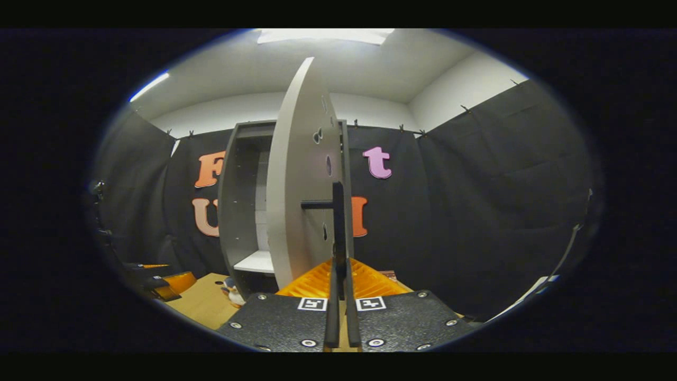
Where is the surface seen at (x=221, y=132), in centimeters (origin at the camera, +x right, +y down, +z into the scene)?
(-53.9, -32.2, 58.1)

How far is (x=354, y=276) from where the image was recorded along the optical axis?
96 mm

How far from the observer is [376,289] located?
0.251ft

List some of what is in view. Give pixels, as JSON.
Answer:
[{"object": "door", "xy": [301, 175]}, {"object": "penguin toy", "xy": [231, 291]}]

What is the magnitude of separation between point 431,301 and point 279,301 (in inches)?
2.65

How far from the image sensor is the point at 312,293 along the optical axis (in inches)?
2.93

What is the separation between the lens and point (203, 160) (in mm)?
544

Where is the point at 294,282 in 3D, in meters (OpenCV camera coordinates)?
(-0.027, 0.059, 0.085)

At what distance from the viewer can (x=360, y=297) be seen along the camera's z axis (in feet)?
0.231

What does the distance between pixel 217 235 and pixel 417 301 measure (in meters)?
0.728

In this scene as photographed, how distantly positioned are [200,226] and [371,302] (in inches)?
29.08

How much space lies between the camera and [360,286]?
0.083 m

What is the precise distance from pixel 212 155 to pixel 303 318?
2.586 ft

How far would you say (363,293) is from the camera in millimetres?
74

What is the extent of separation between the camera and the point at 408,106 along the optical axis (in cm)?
177.2
